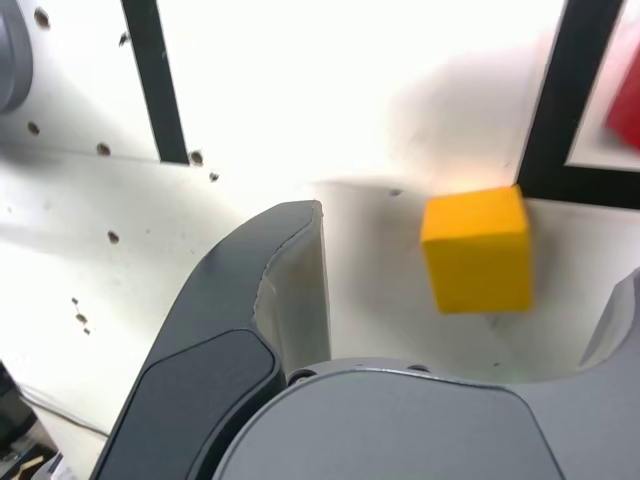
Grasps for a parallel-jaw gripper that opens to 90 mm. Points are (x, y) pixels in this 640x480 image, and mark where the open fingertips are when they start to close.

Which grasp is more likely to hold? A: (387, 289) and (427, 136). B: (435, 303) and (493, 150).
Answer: B

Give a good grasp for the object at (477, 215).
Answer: [[409, 248], [550, 232]]

